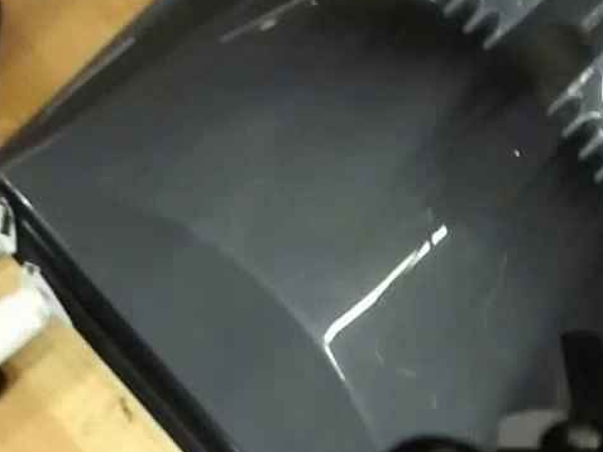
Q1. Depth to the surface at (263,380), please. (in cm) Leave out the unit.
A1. 34.6

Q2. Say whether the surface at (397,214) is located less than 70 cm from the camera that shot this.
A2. yep

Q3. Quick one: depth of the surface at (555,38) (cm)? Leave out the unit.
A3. 29.9

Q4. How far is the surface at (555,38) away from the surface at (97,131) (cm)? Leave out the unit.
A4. 17.4

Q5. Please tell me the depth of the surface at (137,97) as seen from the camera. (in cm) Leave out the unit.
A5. 37.2

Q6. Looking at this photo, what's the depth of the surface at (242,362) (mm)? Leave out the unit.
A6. 348

